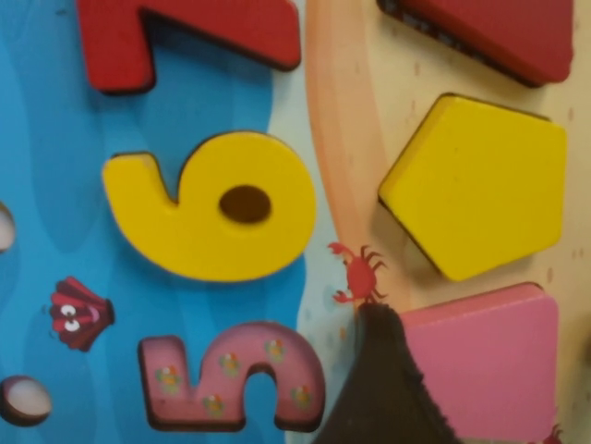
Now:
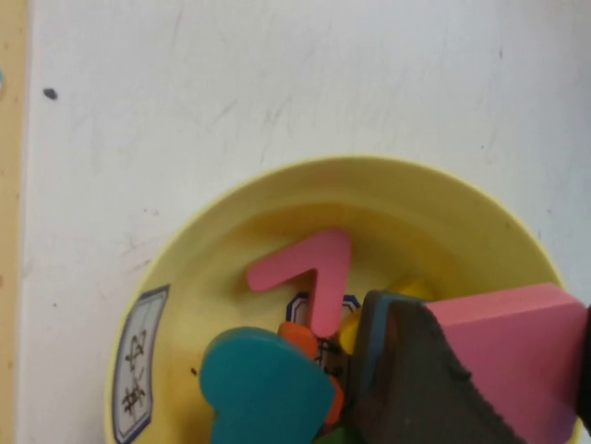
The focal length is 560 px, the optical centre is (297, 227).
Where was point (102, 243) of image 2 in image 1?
out of view
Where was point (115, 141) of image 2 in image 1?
out of view
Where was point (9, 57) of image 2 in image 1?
out of view
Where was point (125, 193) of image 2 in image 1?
out of view
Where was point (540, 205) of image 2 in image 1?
out of view
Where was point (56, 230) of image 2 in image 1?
out of view
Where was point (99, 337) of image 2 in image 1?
out of view
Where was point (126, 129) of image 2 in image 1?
out of view
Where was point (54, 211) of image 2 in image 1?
out of view
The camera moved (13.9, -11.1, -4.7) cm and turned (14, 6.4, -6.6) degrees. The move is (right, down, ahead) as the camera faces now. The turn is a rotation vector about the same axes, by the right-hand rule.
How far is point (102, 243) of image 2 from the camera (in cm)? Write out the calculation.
In image 1: out of view, so can't triangulate
Estimated depth ≈ 17.3 cm
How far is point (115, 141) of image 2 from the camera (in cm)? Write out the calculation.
In image 1: out of view, so can't triangulate
Estimated depth ≈ 17.4 cm
